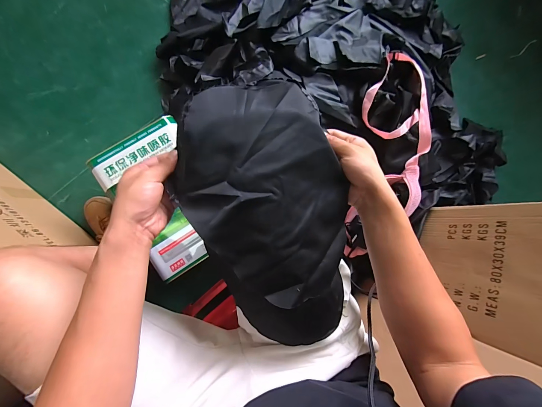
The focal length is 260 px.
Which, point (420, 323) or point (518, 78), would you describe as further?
point (518, 78)

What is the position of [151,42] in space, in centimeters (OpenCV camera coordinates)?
(-40.4, -54.2, 86.8)

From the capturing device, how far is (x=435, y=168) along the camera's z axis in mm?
731

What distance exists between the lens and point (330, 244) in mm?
362

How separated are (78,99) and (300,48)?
27.99 inches

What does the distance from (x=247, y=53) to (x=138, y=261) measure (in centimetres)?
64.9

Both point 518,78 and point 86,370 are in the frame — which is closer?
point 86,370

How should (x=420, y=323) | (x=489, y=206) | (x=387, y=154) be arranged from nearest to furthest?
(x=420, y=323) → (x=489, y=206) → (x=387, y=154)

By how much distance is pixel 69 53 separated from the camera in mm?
836

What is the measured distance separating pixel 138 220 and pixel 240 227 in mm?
123

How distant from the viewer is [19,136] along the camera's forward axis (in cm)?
78.3

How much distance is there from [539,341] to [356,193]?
424 millimetres

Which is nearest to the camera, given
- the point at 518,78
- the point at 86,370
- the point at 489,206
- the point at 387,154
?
the point at 86,370

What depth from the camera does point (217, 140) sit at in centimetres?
32.0

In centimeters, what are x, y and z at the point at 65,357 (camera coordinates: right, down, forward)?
(-21.3, 16.0, 26.7)

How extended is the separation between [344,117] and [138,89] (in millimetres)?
680

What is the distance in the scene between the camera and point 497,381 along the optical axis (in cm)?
26.6

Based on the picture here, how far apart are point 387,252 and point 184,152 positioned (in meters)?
0.304

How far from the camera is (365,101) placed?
0.649m

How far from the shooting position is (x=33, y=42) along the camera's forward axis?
0.819 meters

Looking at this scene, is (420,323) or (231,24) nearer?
(420,323)

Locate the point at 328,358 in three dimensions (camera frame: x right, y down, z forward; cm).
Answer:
(8.6, 22.9, 38.3)

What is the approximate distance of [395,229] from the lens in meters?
0.348
